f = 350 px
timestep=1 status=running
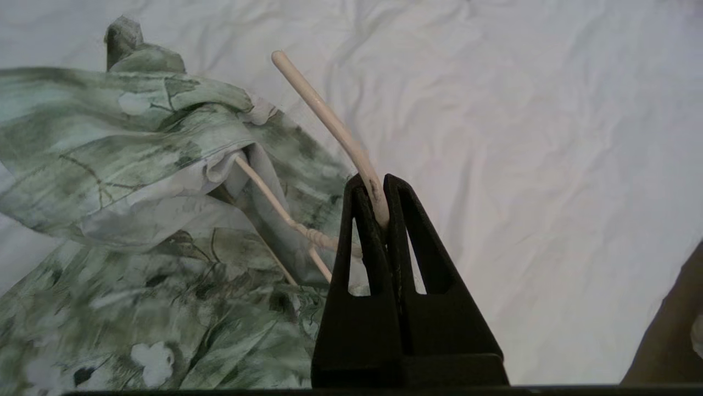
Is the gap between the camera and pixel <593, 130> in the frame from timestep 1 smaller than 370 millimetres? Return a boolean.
false

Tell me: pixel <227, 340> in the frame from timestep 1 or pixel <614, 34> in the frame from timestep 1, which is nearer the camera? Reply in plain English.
Between pixel <227, 340> in the frame from timestep 1 and pixel <614, 34> in the frame from timestep 1, the one more in the foreground is pixel <227, 340> in the frame from timestep 1.

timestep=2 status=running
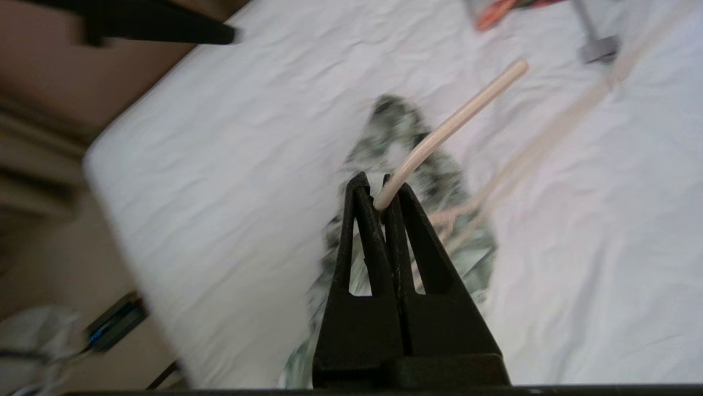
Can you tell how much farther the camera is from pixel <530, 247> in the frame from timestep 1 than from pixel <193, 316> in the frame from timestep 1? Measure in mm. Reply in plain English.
The front-to-back separation from pixel <193, 316> in the frame from timestep 1 back to pixel <530, 247> in the frame from timestep 1 is 101 millimetres.

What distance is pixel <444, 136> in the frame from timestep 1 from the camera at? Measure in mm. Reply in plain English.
Along the camera's viewing axis, pixel <444, 136> in the frame from timestep 1 is 485 millimetres out.

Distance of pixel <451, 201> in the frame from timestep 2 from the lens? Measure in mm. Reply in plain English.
The camera sees pixel <451, 201> in the frame from timestep 2 at a depth of 522 millimetres.

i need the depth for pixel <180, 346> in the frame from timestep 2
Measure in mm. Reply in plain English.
The estimated depth of pixel <180, 346> in the frame from timestep 2 from the camera is 604 millimetres.

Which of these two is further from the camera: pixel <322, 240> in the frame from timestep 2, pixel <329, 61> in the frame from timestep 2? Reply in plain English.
Between pixel <322, 240> in the frame from timestep 2 and pixel <329, 61> in the frame from timestep 2, the object deeper in the scene is pixel <329, 61> in the frame from timestep 2.

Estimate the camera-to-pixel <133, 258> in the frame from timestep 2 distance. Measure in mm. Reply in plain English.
In camera coordinates, pixel <133, 258> in the frame from timestep 2 has a depth of 670 millimetres.

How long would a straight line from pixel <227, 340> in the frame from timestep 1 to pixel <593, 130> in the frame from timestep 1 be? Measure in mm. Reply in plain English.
Measured point to point, pixel <227, 340> in the frame from timestep 1 and pixel <593, 130> in the frame from timestep 1 are 562 millimetres apart.

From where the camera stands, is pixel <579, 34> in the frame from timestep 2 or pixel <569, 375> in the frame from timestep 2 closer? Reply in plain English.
Weighing pixel <579, 34> in the frame from timestep 2 against pixel <569, 375> in the frame from timestep 2 for camera distance, the nearer is pixel <569, 375> in the frame from timestep 2.

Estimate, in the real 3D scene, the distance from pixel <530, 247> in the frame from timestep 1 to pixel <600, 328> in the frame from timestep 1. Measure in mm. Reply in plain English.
The vector from pixel <530, 247> in the frame from timestep 1 to pixel <600, 328> in the frame from timestep 1 has a length of 138 millimetres.

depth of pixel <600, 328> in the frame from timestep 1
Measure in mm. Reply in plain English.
Pixel <600, 328> in the frame from timestep 1 is at a depth of 458 millimetres.

